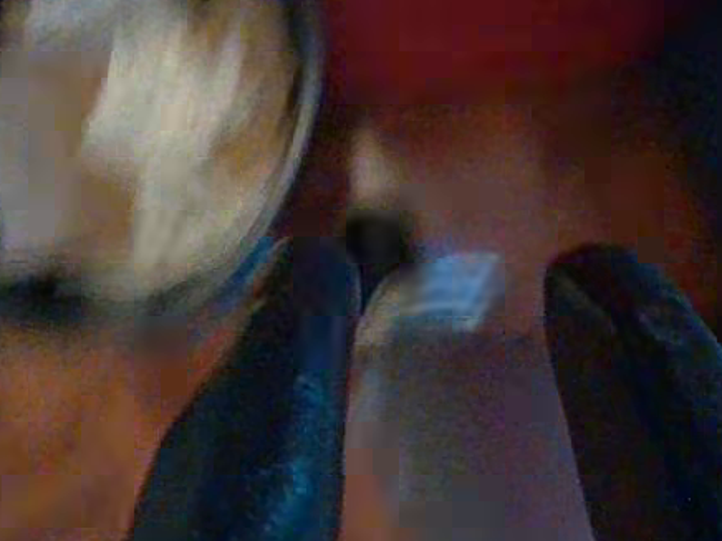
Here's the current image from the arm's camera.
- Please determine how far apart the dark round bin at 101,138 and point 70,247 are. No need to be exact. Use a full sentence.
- The actual distance between the dark round bin at 101,138 and point 70,247 is close to 9 cm.
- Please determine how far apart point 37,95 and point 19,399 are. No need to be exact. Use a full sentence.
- The actual distance between point 37,95 and point 19,399 is close to 33 cm.
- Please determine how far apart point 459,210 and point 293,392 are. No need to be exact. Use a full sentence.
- The actual distance between point 459,210 and point 293,392 is close to 59 cm.
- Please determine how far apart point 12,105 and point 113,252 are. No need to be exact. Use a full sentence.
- The actual distance between point 12,105 and point 113,252 is close to 13 cm.
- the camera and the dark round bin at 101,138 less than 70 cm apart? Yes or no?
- yes
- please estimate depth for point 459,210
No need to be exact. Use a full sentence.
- In camera coordinates, point 459,210 has a depth of 64 cm.
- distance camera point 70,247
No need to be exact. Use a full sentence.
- Seen from the camera, point 70,247 lies at a depth of 47 cm.
